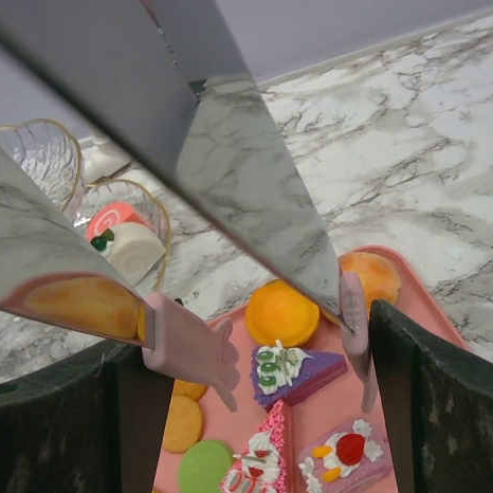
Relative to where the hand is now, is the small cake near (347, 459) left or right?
right
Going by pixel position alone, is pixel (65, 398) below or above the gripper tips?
below
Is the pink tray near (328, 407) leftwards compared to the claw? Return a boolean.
false
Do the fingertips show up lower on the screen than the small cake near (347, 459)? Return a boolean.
false
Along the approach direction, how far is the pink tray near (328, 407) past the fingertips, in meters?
0.035 m
